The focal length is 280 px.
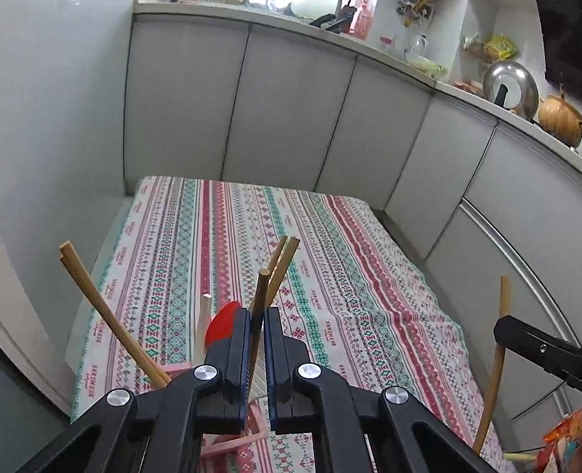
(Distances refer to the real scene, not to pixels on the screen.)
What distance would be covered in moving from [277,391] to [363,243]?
0.575m

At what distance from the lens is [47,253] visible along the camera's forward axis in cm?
42.7

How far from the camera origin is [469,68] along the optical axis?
1180mm

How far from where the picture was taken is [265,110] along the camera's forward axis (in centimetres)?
96.6

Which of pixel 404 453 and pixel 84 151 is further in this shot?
pixel 84 151

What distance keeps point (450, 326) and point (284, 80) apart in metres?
0.912

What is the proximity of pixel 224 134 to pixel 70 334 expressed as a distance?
33.25 inches

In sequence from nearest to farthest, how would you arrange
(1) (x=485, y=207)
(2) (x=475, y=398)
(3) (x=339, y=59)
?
(2) (x=475, y=398) < (1) (x=485, y=207) < (3) (x=339, y=59)

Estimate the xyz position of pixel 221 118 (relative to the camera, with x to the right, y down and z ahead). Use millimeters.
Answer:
(-244, -433, 945)

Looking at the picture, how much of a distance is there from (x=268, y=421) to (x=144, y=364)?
176 mm

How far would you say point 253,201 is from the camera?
0.633m

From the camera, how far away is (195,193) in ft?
1.959

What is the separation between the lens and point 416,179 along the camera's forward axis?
1.178m

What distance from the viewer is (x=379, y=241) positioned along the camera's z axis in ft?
2.133

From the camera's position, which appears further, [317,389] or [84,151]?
[84,151]

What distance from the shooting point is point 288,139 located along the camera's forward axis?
1060 millimetres

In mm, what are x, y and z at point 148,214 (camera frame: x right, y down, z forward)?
(-271, -43, 493)

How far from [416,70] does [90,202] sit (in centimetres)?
129.2

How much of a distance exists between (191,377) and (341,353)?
0.342m

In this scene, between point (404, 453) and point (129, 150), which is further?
point (129, 150)

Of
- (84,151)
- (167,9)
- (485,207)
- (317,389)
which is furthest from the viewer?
(485,207)

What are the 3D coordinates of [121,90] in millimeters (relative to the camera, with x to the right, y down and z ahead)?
(-559, -510, 745)

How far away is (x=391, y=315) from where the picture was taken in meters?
0.452
